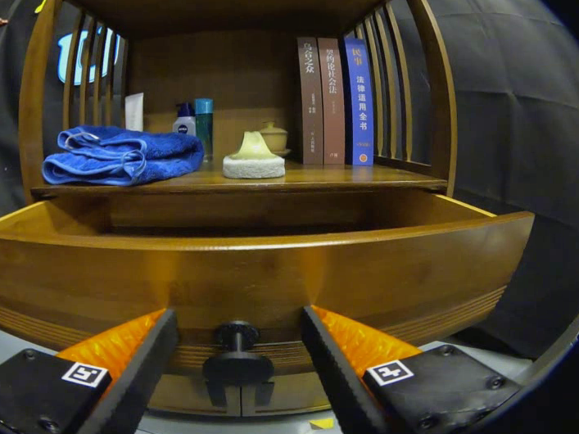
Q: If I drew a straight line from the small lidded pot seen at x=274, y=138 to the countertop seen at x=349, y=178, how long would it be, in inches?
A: 9.2 in
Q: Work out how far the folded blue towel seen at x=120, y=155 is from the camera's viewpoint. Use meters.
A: 0.245 m
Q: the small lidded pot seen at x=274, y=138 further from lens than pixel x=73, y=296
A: Yes
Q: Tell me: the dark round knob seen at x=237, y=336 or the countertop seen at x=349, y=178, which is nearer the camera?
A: The dark round knob
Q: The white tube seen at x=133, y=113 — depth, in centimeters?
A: 43.2 cm
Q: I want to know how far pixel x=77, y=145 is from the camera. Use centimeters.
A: 25.6 cm
